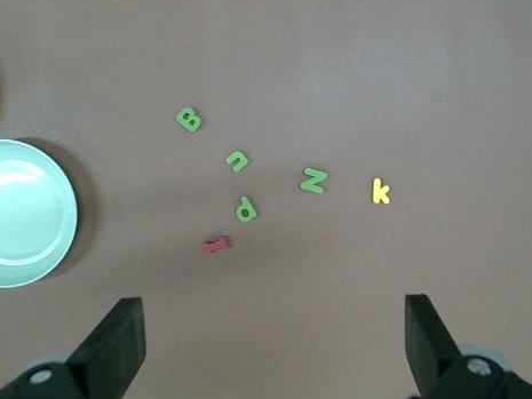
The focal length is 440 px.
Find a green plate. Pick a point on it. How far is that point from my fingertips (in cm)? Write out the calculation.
Where the fingertips would meet: at (275, 302), depth ≈ 16.4 cm
Green plate: at (6, 199), depth ≈ 60.1 cm
Forward = object depth − fingertip depth = 60.1 − 16.4 = 43.7 cm
Right of the fingertips ≈ -39.8 cm
Down from the fingertips ≈ 2.0 cm
Total distance = √(forward² + right² + down²) = √(43.7² + (-39.8)² + 2.0²) = 59.1 cm
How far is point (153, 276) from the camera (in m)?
0.609
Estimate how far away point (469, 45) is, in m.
0.595
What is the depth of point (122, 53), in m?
0.596
